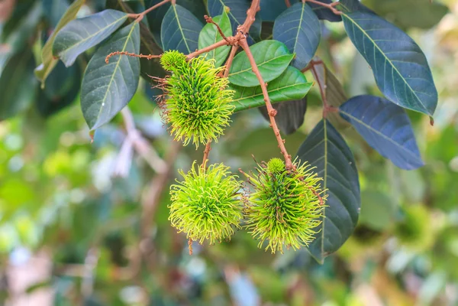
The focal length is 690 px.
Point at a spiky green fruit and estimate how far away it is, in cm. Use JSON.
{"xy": [195, 99], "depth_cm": 43.7}
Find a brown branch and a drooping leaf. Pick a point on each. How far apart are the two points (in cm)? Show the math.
Brown branch: pixel (269, 105), depth ≈ 41.5 cm
Drooping leaf: pixel (335, 187), depth ≈ 50.3 cm
Difference in the image plane ≈ 7.5 cm
Depth difference = 50.3 - 41.5 = 8.8 cm
Distance = √(difference in the image plane² + depth difference²) = √(7.5² + 8.8²) = 11.6 cm
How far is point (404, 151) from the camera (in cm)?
52.3
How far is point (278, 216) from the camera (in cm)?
43.6
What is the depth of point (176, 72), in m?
0.428
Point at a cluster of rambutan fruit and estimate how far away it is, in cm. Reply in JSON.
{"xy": [220, 189], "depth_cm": 44.9}
